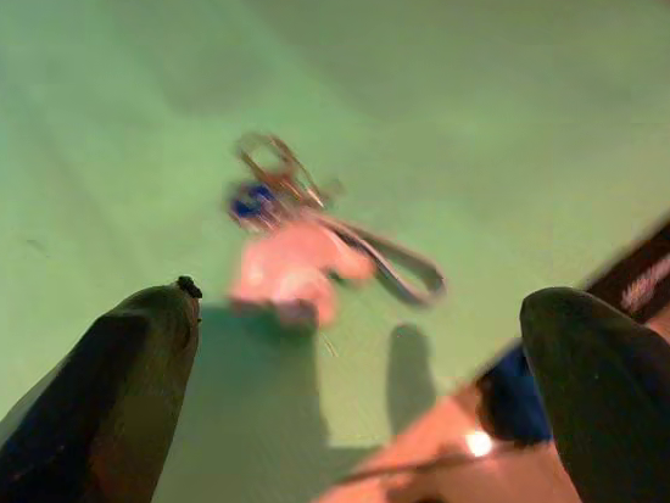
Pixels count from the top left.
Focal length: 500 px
Operator: How far off is point (283, 48) from point (648, 196)? Report lengths in m.
Robot: ~0.191 m
Operator: Depth check: which is nearer the camera, point (284, 475) or point (283, 48)?
Robot: I'd say point (284, 475).
Operator: If I'm looking through this camera, how far away is point (305, 183)? Report lengths in m.
Robot: Somewhere near 0.207 m.
Operator: Tell me how far into the scene point (614, 223) sits, measured from the camera. Report lengths in m.
Robot: Looks like 0.224 m.
